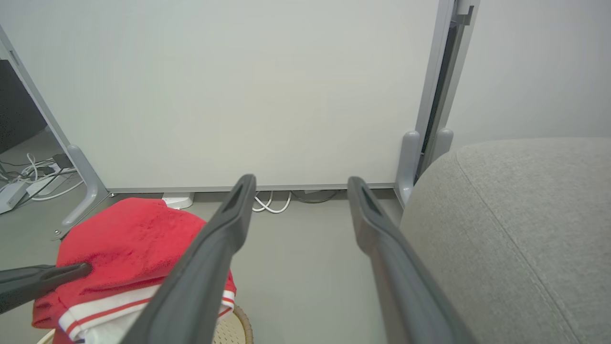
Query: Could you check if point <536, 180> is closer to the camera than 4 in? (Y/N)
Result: N
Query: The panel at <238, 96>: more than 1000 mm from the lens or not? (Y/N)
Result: N
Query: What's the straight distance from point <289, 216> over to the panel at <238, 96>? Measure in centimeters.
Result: around 36.7 cm
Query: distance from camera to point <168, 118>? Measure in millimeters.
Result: around 594 mm
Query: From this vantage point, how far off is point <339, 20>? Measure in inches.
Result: around 17.8 in
